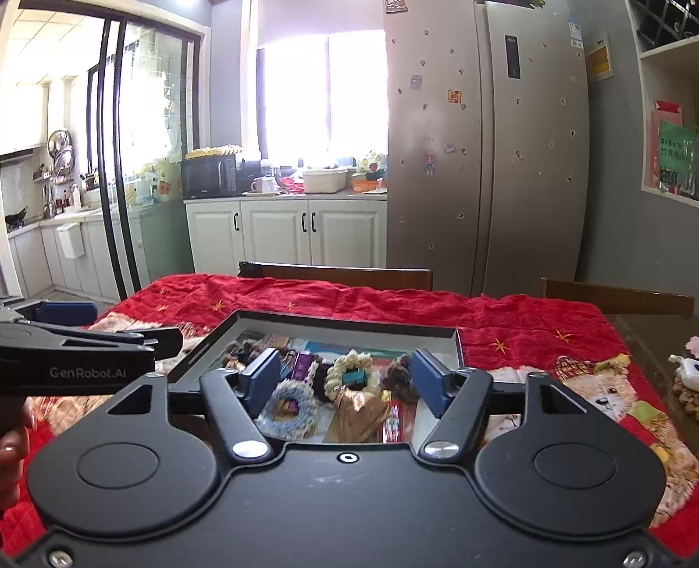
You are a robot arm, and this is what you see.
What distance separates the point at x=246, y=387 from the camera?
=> About 9.2cm from the camera.
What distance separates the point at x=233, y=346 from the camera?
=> About 43.9cm from the camera.
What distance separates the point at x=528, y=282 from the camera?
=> About 132.1cm from the camera.
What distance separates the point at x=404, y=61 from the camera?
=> About 109.8cm from the camera.
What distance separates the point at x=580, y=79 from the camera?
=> About 93.8cm from the camera.
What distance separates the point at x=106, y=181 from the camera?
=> About 138.5cm from the camera.
